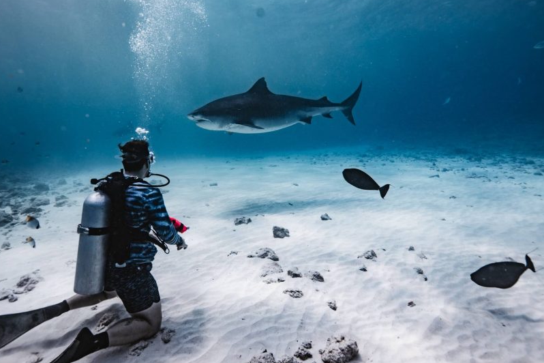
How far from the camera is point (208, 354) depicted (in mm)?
2928

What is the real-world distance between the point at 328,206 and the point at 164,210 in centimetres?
680

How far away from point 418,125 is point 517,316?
81.5 m

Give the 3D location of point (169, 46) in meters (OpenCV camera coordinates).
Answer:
(-24.92, -32.49, 60.75)

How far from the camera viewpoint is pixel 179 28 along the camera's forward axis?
45801 millimetres

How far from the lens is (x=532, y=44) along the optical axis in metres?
78.7

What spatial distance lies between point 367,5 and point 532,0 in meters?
24.6

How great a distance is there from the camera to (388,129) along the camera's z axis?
77.5m

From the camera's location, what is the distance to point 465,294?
431 cm

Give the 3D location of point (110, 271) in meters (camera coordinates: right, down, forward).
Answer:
(-1.76, 0.97, 2.77)

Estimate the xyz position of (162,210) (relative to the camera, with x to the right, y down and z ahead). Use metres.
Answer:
(-1.20, 0.31, 2.79)

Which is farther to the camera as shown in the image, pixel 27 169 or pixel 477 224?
pixel 27 169

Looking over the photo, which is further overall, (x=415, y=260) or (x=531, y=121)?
(x=531, y=121)

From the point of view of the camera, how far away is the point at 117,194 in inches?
104

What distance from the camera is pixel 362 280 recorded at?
4.52m

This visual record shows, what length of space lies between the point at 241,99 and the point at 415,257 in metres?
5.31

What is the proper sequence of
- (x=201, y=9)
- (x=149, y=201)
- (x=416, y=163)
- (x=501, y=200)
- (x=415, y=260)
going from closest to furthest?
(x=149, y=201) < (x=415, y=260) < (x=501, y=200) < (x=416, y=163) < (x=201, y=9)

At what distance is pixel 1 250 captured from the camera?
19.9ft

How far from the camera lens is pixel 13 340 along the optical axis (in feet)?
9.50

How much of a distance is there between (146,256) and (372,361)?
2650 millimetres

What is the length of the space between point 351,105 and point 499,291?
5937 millimetres

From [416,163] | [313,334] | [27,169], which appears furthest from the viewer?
[27,169]

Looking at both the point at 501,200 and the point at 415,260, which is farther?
the point at 501,200
